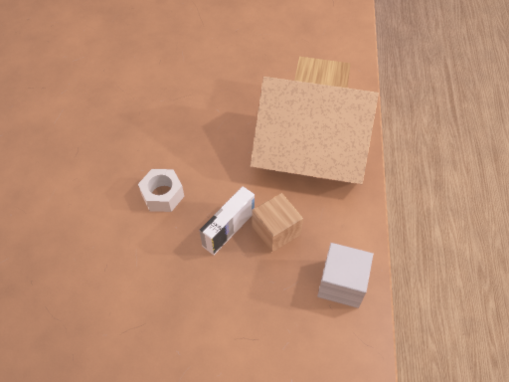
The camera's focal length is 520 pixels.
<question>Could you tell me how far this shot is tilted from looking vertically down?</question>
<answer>33 deg</answer>
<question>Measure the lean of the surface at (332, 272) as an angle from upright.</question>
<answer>90 deg</answer>
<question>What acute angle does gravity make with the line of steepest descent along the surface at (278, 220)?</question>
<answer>90 deg</answer>
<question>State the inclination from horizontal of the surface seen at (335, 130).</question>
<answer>41 deg</answer>
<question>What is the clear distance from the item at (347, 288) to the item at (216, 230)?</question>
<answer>9 cm</answer>
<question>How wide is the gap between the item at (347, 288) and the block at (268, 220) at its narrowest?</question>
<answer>4 cm</answer>
